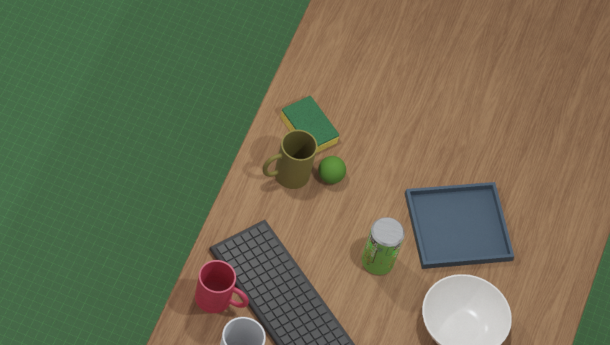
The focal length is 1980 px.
- distance from camera to point (238, 276)?
- ~3.85m
- distance from camera to the bowl at (466, 312)?
- ~3.89m
- distance from camera to the ball at (331, 169)?
- ~3.96m
- distance from camera to the mug at (217, 287)?
- ~3.84m
- distance from camera to point (508, 255)?
- ~3.96m
- distance from camera to point (67, 72)?
- ~5.16m
- Which is nearer in depth, point (321, 154) or point (62, 322)?
- point (321, 154)
- Need depth of point (447, 65) from the camera.
- ~4.21m
